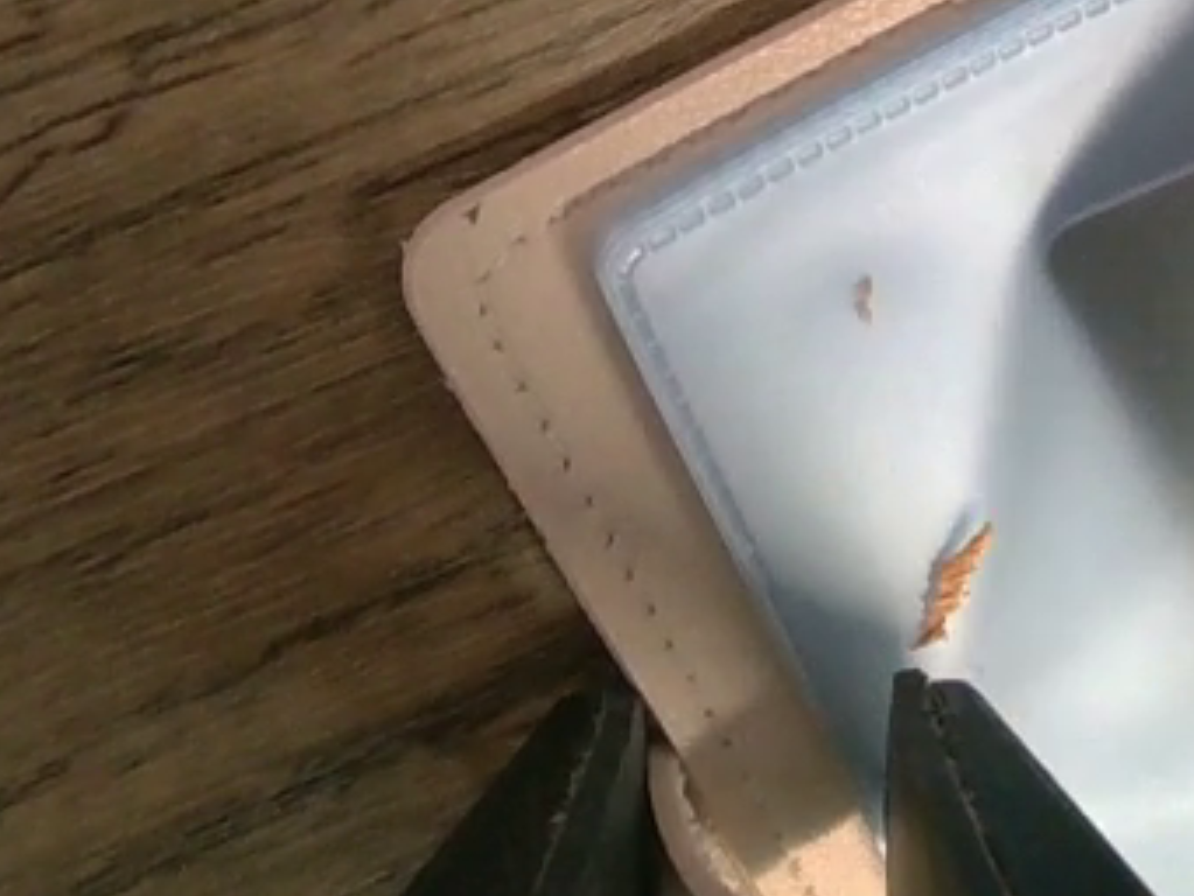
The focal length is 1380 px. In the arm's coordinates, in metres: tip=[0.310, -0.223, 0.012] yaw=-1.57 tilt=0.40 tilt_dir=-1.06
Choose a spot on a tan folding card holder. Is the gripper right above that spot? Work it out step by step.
Tan folding card holder: at (516, 281)
Where the gripper would land: (764, 761)
Gap right in the picture: about -0.015 m
Gap up in the picture: about 0.036 m
Picture right, in the arm's axes = (cos(yaw), sin(yaw)) = (cos(-1.57), sin(-1.57)) = (0.001, -1.000)
Picture up, in the arm's axes = (-sin(yaw), cos(yaw)) = (1.000, 0.001)
Move = gap right * picture right + gap up * picture up = -0.015 * (0.001, -1.000) + 0.036 * (1.000, 0.001) = (0.036, 0.015) m
New position = tip + move = (0.310, -0.223) + (0.036, 0.015) = (0.346, -0.208) m
Length of the move = sqrt(0.036^2 + 0.015^2) = 0.039 m
Lined up (within 0.02 m)? 0.039 >= 0.02, so no
